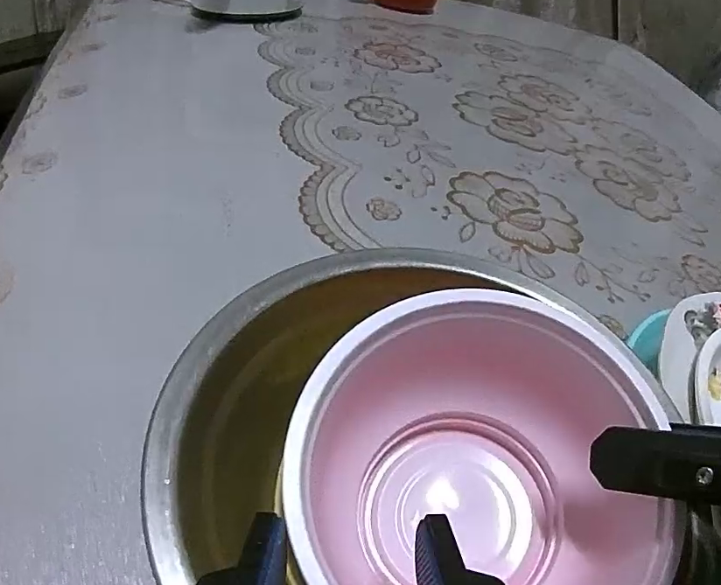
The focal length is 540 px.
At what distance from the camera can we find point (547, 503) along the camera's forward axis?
0.544 ft

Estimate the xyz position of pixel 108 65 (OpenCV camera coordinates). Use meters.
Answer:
(-0.233, -0.226, 0.440)

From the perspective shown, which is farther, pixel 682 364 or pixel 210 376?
pixel 682 364

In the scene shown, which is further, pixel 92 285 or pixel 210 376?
pixel 92 285

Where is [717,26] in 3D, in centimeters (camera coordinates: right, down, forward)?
(185.0, -150.8, 213.8)

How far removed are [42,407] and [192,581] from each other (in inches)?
4.88

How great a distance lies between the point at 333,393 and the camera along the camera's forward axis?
0.147m

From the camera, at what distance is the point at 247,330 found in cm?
16.6

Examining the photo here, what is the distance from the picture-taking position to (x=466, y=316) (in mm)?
171

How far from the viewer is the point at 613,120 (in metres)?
0.534

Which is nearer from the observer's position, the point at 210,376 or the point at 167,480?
the point at 167,480

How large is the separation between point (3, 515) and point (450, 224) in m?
0.273

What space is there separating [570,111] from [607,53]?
408 millimetres

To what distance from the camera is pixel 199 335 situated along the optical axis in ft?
0.522

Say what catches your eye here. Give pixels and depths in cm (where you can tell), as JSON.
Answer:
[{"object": "wide steel basin", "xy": [214, 387], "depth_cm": 15.2}, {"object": "yellow bowl", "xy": [292, 574]}, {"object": "pink bowl", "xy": [467, 475], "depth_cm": 17.5}, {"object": "teal bowl", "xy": [647, 335], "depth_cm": 24.4}]

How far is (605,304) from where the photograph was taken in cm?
29.2

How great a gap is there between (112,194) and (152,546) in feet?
0.782

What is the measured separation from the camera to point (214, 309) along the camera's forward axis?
0.789ft
